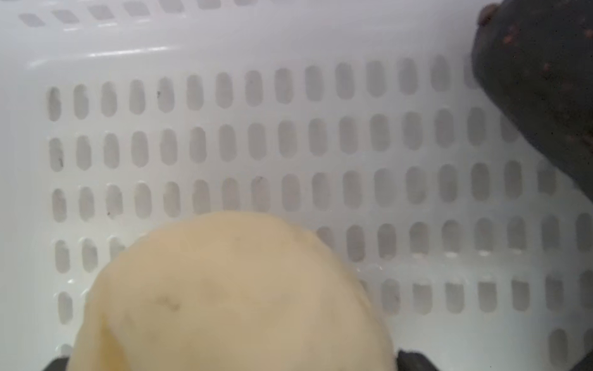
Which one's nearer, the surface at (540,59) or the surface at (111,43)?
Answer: The surface at (540,59) is closest.
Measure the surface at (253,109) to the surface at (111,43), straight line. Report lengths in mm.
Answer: Just about 50 millimeters.
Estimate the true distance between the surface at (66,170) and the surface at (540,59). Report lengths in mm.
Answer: It comes to 136 millimeters.
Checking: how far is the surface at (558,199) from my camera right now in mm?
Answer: Close to 144 millimeters.
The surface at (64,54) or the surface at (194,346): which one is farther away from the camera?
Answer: The surface at (64,54), by depth.
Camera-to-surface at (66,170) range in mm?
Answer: I'd estimate 133 millimeters.
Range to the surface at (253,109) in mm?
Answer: It's 135 millimeters away.
